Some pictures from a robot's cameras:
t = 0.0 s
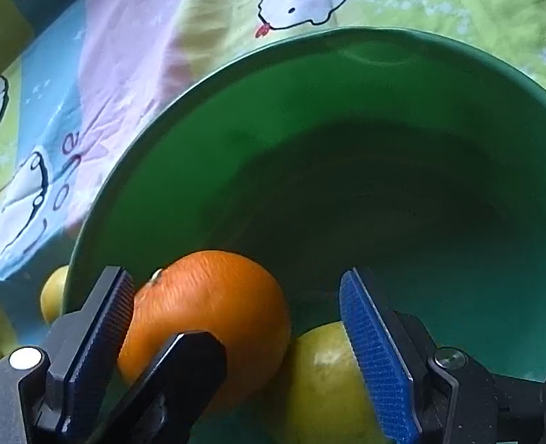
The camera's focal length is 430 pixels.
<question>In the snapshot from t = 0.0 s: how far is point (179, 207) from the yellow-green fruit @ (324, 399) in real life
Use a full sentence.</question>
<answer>The yellow-green fruit @ (324, 399) and point (179, 207) sit about 10.9 cm from each other.</answer>
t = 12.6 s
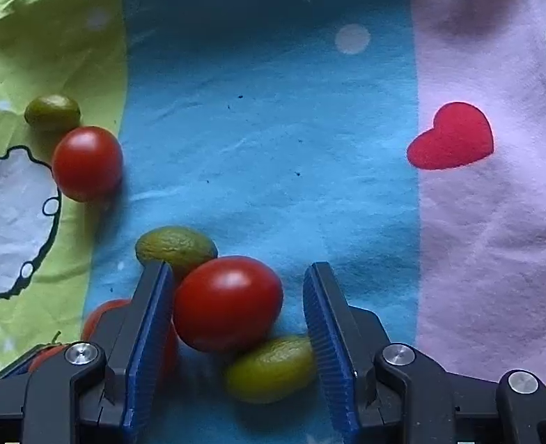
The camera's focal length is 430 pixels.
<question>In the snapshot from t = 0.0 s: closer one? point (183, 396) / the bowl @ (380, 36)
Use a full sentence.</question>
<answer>Between point (183, 396) and the bowl @ (380, 36), the one closer to the camera is point (183, 396).</answer>
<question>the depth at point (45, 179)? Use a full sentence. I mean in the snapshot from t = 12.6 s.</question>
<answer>The estimated depth of point (45, 179) from the camera is 17.6 cm.</answer>
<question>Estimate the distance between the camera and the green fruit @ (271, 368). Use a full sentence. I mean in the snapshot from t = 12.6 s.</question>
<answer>By my estimate, the green fruit @ (271, 368) is 11.7 cm from the camera.</answer>
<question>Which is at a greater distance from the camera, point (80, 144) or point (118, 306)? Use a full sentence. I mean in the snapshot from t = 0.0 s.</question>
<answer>Of point (80, 144) and point (118, 306), the more remote from the camera is point (80, 144).</answer>
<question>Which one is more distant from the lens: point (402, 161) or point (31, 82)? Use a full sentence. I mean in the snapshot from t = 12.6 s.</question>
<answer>Of point (402, 161) and point (31, 82), the more distant from the viewpoint is point (31, 82).</answer>
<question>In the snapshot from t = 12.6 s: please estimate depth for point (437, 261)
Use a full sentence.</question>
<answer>Seen from the camera, point (437, 261) lies at a depth of 11.9 cm.</answer>
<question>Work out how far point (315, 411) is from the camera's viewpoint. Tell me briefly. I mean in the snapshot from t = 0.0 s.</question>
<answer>Point (315, 411) sits 13.2 cm from the camera.</answer>
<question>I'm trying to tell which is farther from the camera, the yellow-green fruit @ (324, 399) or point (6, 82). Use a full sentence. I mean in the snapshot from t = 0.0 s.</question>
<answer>Between the yellow-green fruit @ (324, 399) and point (6, 82), the object deeper in the scene is point (6, 82).</answer>
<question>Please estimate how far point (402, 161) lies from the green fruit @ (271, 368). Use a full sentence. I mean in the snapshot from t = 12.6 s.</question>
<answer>The real-world distance between point (402, 161) and the green fruit @ (271, 368) is approximately 7.3 cm.</answer>
